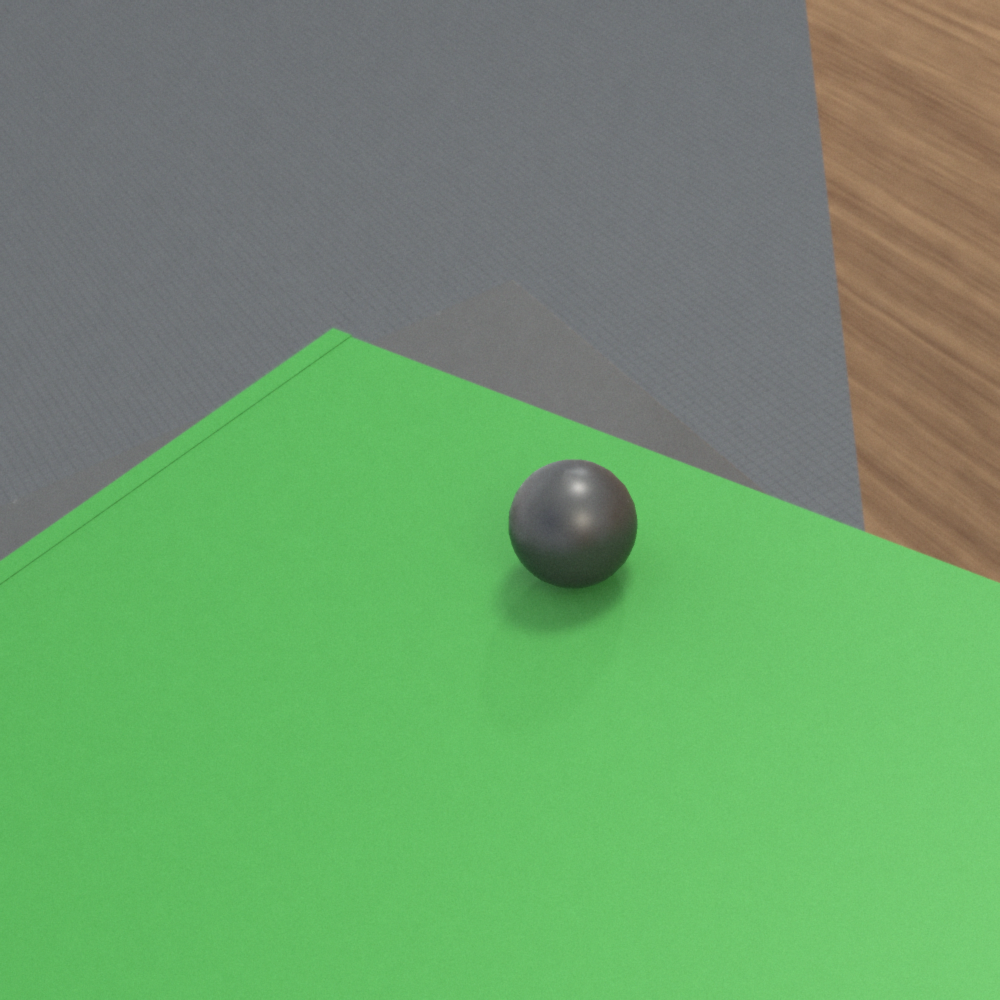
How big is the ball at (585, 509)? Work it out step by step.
True size ≈ 3.9 cm
Endpoints: (527, 569), (617, 478)
Size in pixels = √((617 − 527)² + (569 − 478)²) = 128 px
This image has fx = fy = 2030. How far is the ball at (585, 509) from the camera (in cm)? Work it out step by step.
Depth = focal length × true size ÷ size in pixels = 2030 × 3.9 ÷ 128 = 61.9 cm
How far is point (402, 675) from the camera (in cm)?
61.5
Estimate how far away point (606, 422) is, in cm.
110.1
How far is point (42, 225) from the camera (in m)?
3.318
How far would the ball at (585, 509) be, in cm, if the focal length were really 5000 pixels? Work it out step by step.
Depth = focal length × true size ÷ size in pixels = 5000 × 3.9 ÷ 128 = 152.3 cm
